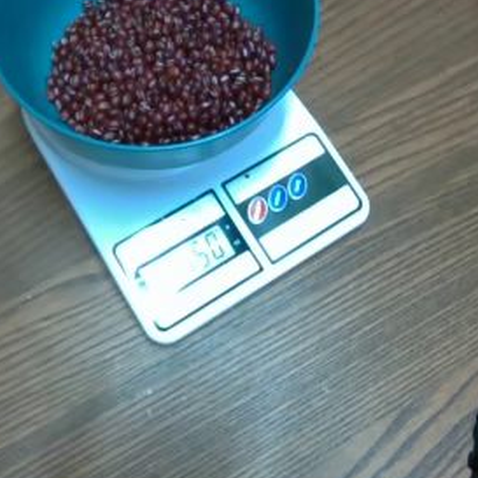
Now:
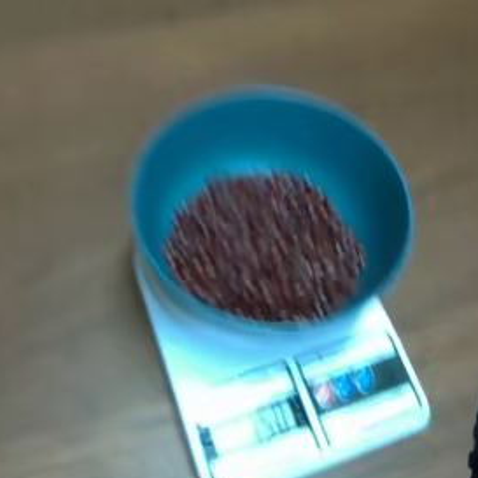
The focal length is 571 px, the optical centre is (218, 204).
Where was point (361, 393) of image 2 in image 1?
[297, 203]
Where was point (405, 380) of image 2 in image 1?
[342, 182]
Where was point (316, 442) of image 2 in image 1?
[256, 261]
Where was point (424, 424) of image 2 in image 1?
[365, 218]
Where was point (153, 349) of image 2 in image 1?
[66, 207]
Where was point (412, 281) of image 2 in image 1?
[335, 74]
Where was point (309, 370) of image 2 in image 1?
[238, 193]
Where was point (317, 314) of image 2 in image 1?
[229, 123]
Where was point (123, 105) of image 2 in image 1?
out of view
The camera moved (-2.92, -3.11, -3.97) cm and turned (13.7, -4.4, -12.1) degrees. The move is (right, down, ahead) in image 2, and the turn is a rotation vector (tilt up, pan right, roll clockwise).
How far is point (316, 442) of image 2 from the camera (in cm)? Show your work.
In image 1: (256, 261)
Lens distortion: small
Corrected for the turn = (256, 261) rotated by (-13.7, 4.4, 12.1) degrees = (275, 417)
Disparity in x = 275 − 316 = -41 px
Pixels from centre = 275 − 218 = 57 px
Depth = (focal length × move right − pixels from centre × move ahead) ÷ disparity = (571 × (-2.92) − 57 × (-3.97)) ÷ (-41) = (-1667.32 − (-226.29)) ÷ (-41) = -1441.03 ÷ (-41) = 35.1 cm
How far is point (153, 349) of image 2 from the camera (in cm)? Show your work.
In image 1: (66, 207)
Lens distortion: small
Corrected for the turn = (66, 207) rotated by (-13.7, 4.4, 12.1) degrees = (97, 316)
Disparity in x = 97 − 153 = -56 px
Pixels from centre = 97 − 218 = -121 px
Depth = (focal length × move right − pixels from centre × move ahead) ÷ disparity = (571 × (-2.92) − (-121) × (-3.97)) ÷ (-56) = (-1667.32 − 480.37) ÷ (-56) = -2147.69 ÷ (-56) = 38.4 cm
